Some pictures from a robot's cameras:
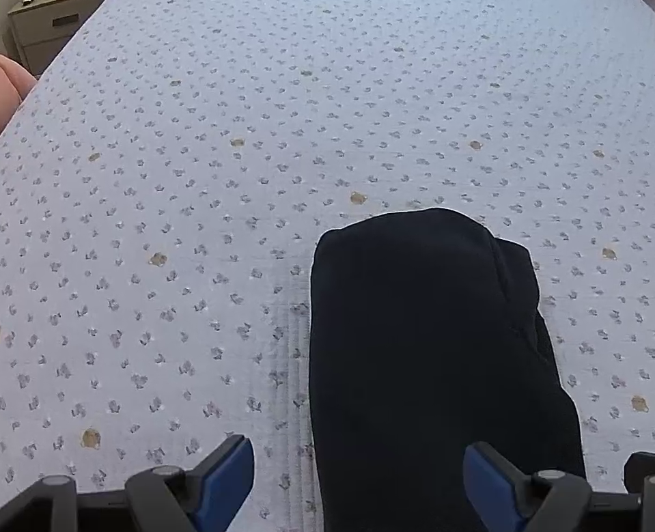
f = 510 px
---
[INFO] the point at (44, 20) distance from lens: 147.4 centimetres
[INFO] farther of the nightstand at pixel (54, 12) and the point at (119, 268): the nightstand at pixel (54, 12)
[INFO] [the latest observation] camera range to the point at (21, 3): 145.8 centimetres
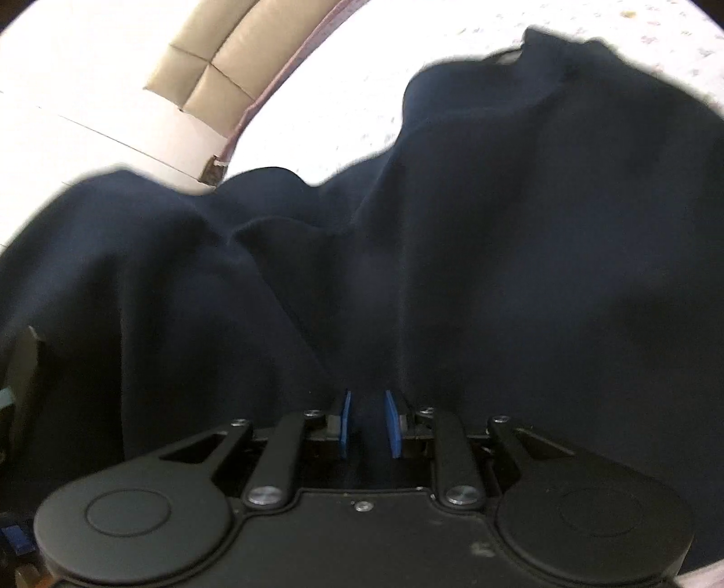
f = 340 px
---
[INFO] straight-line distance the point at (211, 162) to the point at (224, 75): 63.8 centimetres
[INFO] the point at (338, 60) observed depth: 79.1 centimetres
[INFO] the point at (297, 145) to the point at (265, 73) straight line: 89.4 centimetres
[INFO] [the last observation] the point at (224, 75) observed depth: 115.9 centimetres
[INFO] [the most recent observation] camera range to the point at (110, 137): 140.9 centimetres
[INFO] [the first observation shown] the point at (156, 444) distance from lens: 43.4 centimetres
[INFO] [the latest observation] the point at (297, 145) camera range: 71.3 centimetres
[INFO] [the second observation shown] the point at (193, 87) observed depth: 118.3 centimetres
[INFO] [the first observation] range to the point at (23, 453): 41.6 centimetres
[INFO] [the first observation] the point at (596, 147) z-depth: 72.9 centimetres
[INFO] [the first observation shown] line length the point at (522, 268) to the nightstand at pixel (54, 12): 176.3 centimetres
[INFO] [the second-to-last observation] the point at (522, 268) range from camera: 51.2 centimetres
